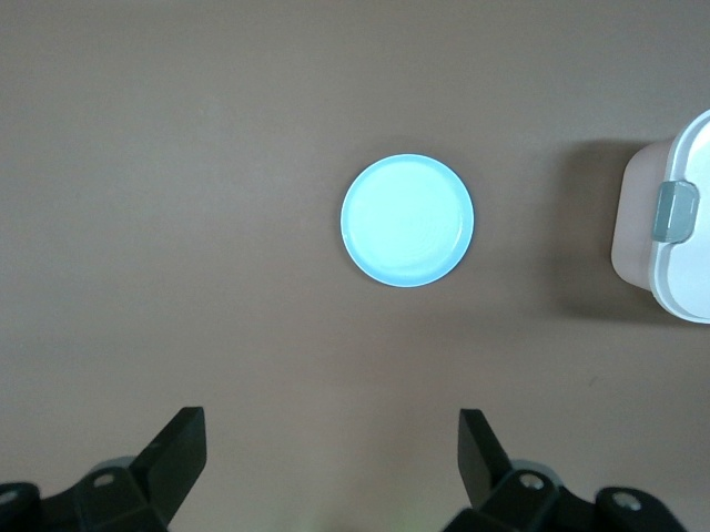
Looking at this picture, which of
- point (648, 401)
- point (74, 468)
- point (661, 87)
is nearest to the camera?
point (661, 87)

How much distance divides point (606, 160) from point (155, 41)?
0.656 m

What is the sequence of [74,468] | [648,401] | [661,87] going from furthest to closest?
[74,468] → [648,401] → [661,87]

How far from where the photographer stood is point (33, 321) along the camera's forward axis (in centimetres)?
66.3

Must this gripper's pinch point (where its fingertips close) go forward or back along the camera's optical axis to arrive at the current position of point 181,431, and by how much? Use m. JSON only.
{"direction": "back", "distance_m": 0.033}

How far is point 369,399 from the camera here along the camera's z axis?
0.663 metres

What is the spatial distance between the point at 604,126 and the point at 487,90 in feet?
0.561

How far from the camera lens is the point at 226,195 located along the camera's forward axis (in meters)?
0.626

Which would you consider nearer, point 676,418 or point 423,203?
point 423,203

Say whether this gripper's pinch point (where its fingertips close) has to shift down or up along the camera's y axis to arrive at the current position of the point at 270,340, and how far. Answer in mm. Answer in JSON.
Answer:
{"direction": "down", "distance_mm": 45}

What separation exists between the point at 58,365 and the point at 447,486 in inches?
25.39

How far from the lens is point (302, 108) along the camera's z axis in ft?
1.986

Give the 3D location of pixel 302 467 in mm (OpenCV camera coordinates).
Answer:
(-90, 314, 683)

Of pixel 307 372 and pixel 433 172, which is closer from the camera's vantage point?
pixel 433 172

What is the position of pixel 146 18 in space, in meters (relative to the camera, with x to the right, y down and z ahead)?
(-0.295, -0.353, 0.595)

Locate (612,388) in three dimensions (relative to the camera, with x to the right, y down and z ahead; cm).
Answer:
(38.7, 17.9, 64.8)

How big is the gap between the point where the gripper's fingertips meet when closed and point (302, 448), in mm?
564

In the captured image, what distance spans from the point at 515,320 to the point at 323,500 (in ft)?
1.370

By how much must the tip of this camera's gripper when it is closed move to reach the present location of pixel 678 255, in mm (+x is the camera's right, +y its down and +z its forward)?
(359, -79, 300)

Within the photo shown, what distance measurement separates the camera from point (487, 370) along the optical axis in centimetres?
65.0

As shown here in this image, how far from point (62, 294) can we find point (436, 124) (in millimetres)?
616

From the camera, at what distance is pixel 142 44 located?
60.0 centimetres

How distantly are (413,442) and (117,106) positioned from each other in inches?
26.30

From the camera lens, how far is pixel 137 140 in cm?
61.9

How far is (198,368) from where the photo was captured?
0.665 metres

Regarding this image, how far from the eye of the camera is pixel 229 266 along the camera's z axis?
0.641 m

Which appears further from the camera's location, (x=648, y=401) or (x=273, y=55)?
(x=648, y=401)
